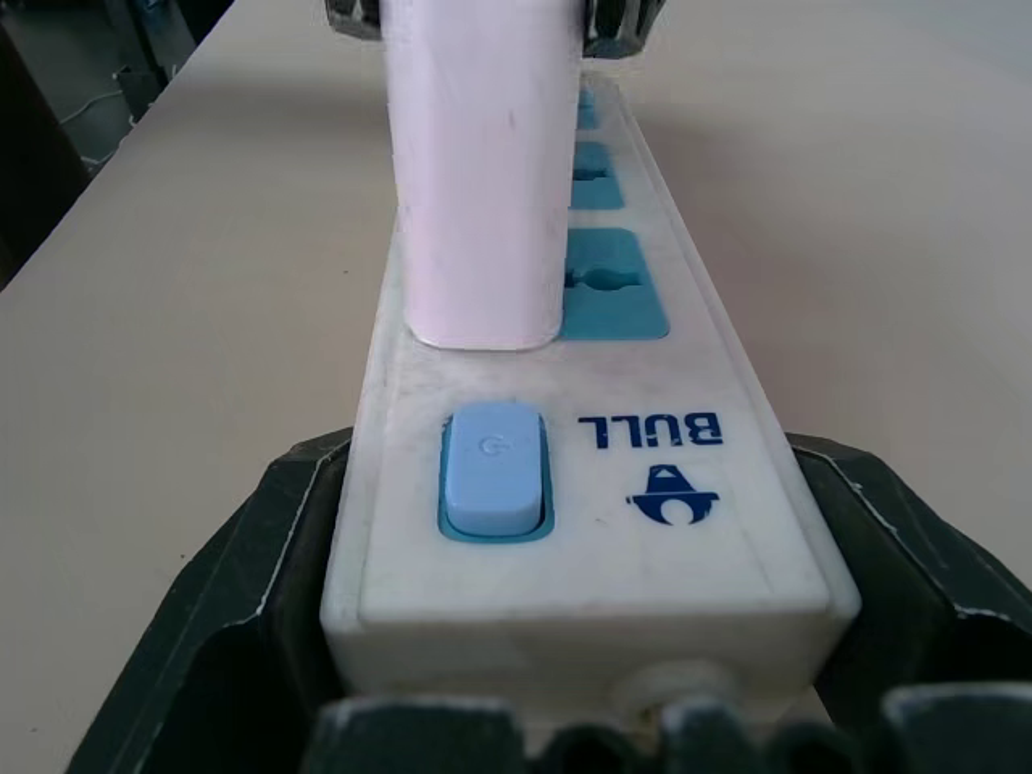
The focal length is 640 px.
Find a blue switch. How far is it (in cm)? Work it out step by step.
Position in the image: (491, 471)
Edges: (441, 470), (547, 470)
Span in pixels = 547 − 441 = 106 px
Real span ≈ 1.2 cm
Depth = focal length × real span ÷ span in pixels = 640 × 1.2 ÷ 106 = 7.2 cm
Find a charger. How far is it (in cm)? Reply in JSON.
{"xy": [481, 162], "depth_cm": 7.2}
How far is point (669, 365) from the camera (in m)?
0.086
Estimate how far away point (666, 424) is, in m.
0.078
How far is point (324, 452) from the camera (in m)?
0.080
